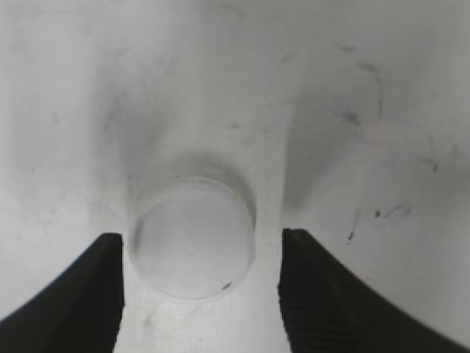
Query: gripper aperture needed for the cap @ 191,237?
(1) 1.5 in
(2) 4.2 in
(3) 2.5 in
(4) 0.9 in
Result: 1
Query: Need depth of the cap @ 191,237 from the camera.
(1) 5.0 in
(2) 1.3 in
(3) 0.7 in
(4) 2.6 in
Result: 1
